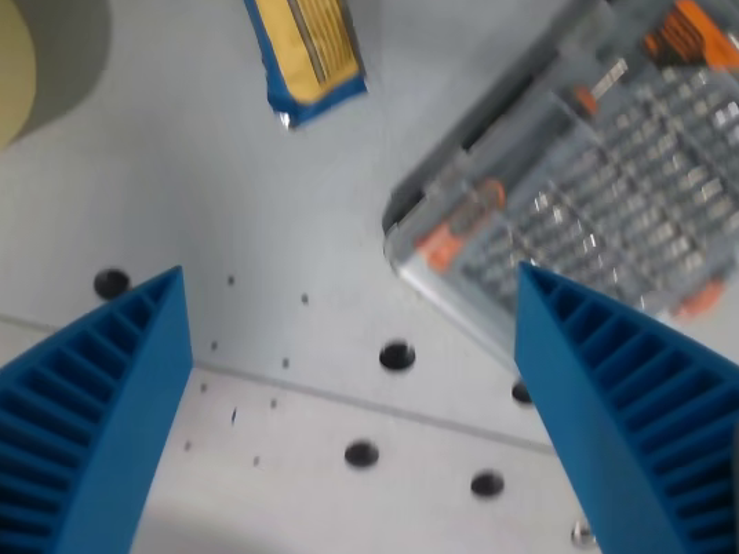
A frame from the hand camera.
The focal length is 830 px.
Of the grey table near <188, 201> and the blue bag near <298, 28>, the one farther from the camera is the grey table.
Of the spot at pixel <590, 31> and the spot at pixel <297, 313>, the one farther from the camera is the spot at pixel <297, 313>.
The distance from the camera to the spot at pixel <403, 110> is 361 mm.
